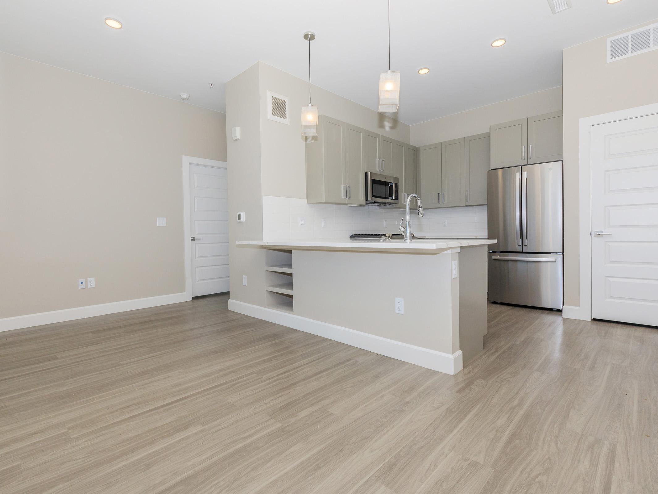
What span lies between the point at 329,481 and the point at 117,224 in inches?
168

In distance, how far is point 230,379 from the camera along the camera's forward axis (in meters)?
2.34

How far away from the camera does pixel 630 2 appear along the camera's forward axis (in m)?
2.91

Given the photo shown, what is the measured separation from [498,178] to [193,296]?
4665 mm

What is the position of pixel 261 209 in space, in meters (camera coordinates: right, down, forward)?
(-0.76, -0.42, 3.86)

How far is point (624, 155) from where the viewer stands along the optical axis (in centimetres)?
336

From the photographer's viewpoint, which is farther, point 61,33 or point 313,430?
point 61,33

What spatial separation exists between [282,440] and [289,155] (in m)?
3.24

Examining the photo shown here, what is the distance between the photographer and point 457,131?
567cm

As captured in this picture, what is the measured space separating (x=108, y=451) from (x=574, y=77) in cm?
495

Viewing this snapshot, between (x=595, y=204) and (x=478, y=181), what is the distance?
5.86ft

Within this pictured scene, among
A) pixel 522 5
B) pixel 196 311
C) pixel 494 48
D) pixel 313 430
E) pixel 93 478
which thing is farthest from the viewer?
pixel 196 311

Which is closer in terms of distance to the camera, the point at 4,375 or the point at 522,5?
the point at 4,375

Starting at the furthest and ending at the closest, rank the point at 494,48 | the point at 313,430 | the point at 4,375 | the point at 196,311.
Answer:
the point at 196,311
the point at 494,48
the point at 4,375
the point at 313,430

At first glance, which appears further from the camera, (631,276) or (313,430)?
(631,276)

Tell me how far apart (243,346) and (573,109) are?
4.11 meters

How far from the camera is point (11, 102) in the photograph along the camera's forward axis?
144 inches

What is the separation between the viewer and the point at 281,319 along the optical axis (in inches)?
144

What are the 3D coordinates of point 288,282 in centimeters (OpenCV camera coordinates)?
(-49, 42, 416)

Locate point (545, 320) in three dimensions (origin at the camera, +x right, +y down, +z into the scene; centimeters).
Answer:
(232, 79, 368)

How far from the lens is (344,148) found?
4.54 metres

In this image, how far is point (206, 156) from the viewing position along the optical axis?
5292 mm

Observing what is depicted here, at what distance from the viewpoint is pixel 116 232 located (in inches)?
173
